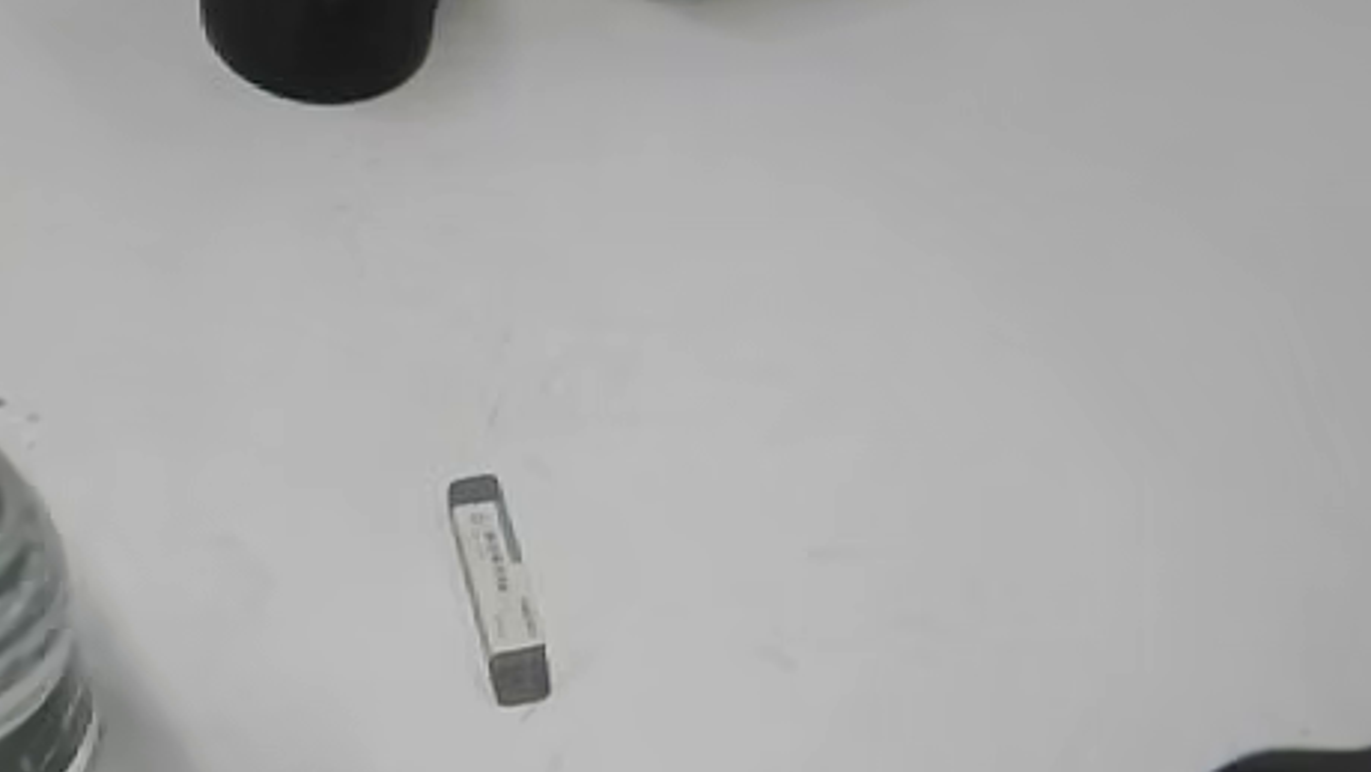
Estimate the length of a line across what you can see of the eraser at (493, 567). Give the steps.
Physical size ≈ 6.6 cm
Edges: (470, 477), (528, 705)
Apparent size = √((528 - 470)² + (705 - 477)²) = 235 px
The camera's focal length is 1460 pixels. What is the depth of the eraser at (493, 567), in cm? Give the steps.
Depth = focal length × physical size / apparent size = 1460 × 6.6 / 235 = 41.0 cm
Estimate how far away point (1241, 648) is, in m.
0.437
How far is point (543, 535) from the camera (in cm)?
41.6
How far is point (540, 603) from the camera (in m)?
0.407
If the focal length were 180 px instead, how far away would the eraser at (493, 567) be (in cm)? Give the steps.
Depth = focal length × physical size / apparent size = 180 × 6.6 / 235 = 5.1 cm
